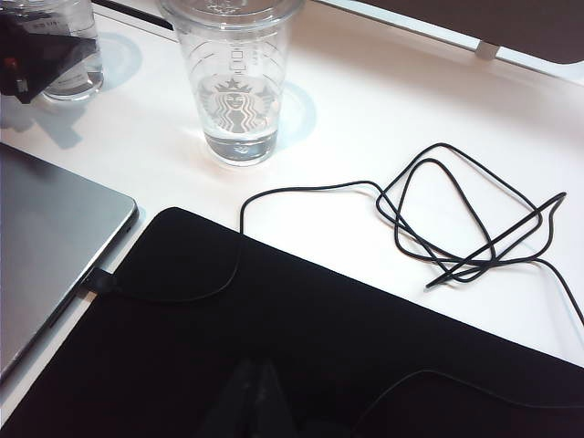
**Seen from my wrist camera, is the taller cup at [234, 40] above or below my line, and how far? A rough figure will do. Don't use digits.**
Forty millimetres up.

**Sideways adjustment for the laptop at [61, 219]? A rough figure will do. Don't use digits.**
One hundred seventy millimetres left.

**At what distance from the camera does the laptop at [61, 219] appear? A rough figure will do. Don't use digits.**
Three hundred ten millimetres.

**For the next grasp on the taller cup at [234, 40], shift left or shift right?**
Left.

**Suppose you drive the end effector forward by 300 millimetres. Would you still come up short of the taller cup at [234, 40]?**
No.

